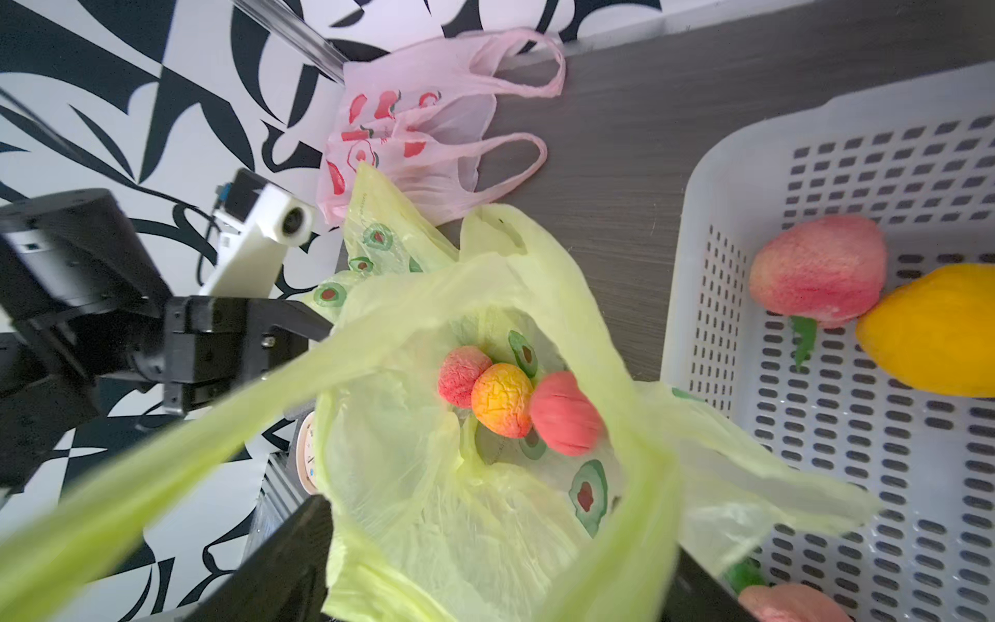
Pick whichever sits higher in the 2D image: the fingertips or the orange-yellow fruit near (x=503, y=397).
The orange-yellow fruit near (x=503, y=397)
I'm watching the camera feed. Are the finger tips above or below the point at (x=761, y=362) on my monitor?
Below
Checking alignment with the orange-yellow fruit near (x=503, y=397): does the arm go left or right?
Right
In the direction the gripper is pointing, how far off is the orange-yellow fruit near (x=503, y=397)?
0.166 m
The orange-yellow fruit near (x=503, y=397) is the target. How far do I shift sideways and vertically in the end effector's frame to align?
Right by 0.018 m; down by 0.099 m
